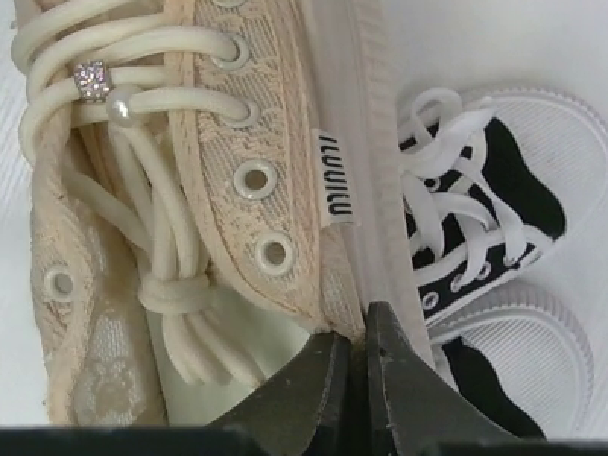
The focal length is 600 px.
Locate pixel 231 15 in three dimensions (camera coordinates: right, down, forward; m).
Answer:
(-0.015, -0.046, 0.133)

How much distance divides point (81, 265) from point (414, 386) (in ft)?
0.254

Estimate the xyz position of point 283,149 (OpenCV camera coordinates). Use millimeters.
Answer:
(-4, -16, 127)

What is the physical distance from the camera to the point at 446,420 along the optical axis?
3.00 inches

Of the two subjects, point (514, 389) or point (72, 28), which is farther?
point (514, 389)

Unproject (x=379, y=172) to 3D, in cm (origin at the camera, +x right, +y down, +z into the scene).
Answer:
(1.9, -1.4, 15.0)

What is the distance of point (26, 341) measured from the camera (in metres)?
0.339

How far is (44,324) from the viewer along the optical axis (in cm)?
13.7

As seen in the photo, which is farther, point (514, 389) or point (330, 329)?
point (514, 389)

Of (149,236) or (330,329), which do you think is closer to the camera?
(330,329)

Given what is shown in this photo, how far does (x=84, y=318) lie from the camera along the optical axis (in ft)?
0.430

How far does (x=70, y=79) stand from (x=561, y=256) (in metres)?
0.258

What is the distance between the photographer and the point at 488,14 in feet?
1.009

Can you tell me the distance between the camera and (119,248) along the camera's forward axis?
0.138 meters

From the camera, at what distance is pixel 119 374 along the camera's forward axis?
137 mm

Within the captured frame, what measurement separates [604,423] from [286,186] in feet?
0.888

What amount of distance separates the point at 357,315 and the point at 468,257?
12.8 centimetres

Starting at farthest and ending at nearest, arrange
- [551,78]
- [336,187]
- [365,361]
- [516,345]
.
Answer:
[551,78] > [516,345] > [336,187] > [365,361]

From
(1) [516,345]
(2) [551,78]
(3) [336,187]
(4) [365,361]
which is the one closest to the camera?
(4) [365,361]

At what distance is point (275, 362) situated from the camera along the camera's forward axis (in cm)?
13.9

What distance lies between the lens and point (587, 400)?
0.891 ft

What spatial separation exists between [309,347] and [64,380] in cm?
6.0

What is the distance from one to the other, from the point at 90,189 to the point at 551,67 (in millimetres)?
257
